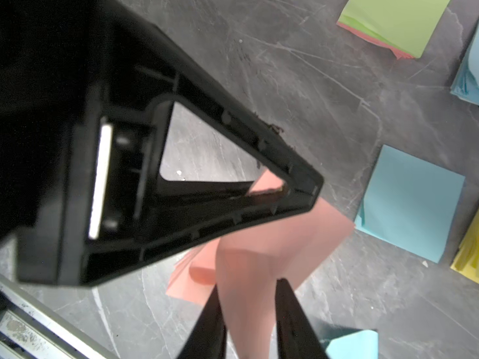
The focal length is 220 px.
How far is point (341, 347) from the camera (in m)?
0.21
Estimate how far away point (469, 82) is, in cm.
18.6
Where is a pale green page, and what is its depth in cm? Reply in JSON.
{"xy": [394, 8], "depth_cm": 19.2}
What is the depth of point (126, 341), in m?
0.22
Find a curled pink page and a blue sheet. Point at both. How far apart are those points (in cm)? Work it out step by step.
Curled pink page: pixel (401, 54), depth: about 19.4 cm
Blue sheet: pixel (407, 207), depth: about 19.6 cm
Difference across the image: about 12.6 cm
Depth difference = 19.6 - 19.4 = 0.2 cm
Straight-line distance = sqrt(difference across the image^2 + depth difference^2) = sqrt(12.6^2 + 0.2^2) = 12.6 cm
